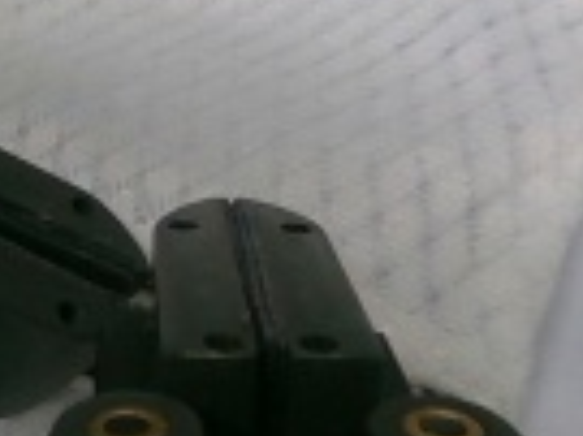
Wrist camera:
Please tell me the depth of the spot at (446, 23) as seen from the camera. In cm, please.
Approximately 14.6 centimeters.
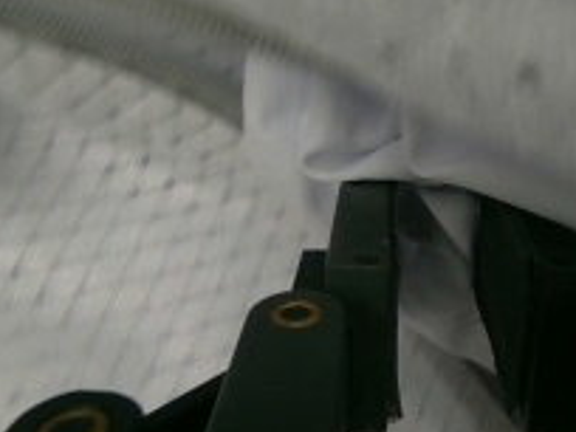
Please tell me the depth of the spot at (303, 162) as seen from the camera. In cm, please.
Approximately 10.5 centimeters.
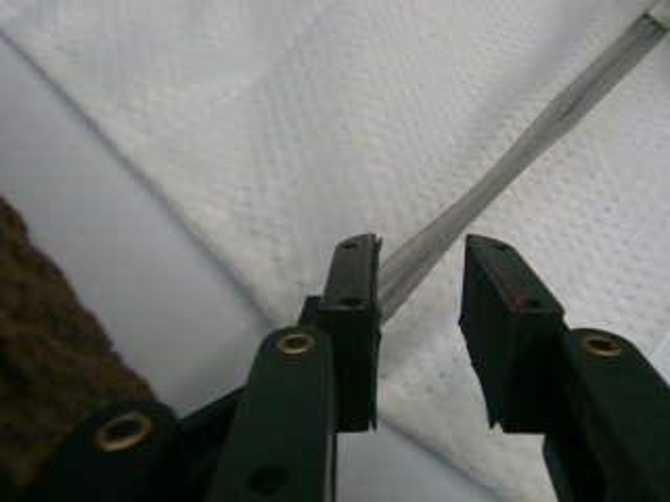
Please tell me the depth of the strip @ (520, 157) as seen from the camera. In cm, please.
Approximately 18.7 centimeters.
